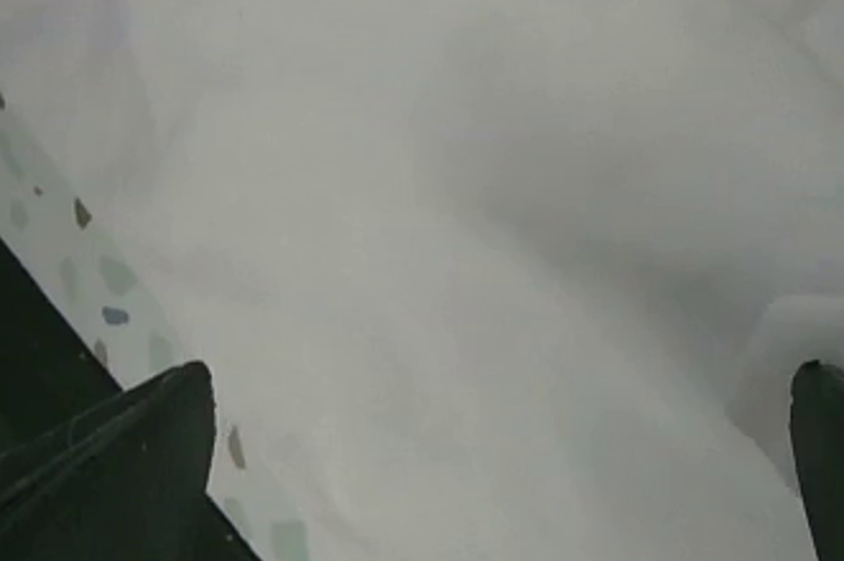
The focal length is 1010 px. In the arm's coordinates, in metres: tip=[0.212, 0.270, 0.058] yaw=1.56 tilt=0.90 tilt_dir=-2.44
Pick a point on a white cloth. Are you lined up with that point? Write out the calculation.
White cloth: pixel (549, 42)
Where the gripper would land if it went straight down: (662, 320)
Offset right in the image ≈ -0.025 m
Offset up in the image ≈ 0.050 m
Image right, in the arm's axes = (cos(yaw), sin(yaw)) = (cos(1.56), sin(1.56)) = (0.011, 1.000)
Image up, in the arm's axes = (-sin(yaw), cos(yaw)) = (-1.000, 0.011)
Move = offset right · image right + offset up · image up = -0.025 · (0.011, 1.000) + 0.050 · (-1.000, 0.011) = (-0.050, -0.024) m
Target = tip + move = (0.212, 0.270) + (-0.050, -0.024) = (0.162, 0.246) m
Length of the move = √((-0.050)² + (-0.024)²) = 0.055 m
Lined up (within 0.02 m)? 0.055 ≥ 0.02, so no
